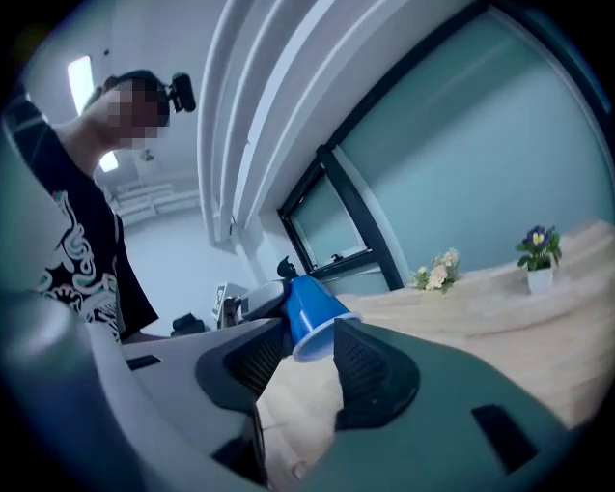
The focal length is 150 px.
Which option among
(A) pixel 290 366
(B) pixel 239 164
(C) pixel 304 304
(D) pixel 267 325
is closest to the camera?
(D) pixel 267 325

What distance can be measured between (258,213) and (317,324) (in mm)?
1638

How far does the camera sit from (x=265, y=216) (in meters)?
1.649

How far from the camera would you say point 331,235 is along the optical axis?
4.363 feet

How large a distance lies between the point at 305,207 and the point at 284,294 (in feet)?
4.575

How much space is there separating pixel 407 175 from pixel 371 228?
1.324 feet

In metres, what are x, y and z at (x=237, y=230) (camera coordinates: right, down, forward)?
(-1.051, -0.232, 2.042)

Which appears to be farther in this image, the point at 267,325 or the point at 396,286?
the point at 396,286

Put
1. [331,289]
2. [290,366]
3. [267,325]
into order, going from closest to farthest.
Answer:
[267,325] < [290,366] < [331,289]

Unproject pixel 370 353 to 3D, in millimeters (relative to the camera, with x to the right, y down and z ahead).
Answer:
(36, 61, 68)

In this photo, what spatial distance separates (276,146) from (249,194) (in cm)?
66.0

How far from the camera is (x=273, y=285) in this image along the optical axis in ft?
0.521

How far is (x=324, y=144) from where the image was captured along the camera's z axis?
988mm

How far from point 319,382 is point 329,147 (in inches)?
51.90

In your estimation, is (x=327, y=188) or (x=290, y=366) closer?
(x=290, y=366)

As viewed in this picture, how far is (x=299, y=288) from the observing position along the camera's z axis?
0.457 ft

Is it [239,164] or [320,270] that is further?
[320,270]

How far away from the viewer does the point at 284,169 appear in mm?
1083

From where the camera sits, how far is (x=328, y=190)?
1176 mm

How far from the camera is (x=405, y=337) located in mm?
66

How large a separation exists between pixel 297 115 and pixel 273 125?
0.209 metres

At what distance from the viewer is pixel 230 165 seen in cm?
98.1

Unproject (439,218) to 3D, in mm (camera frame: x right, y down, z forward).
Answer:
(753, -156, 653)
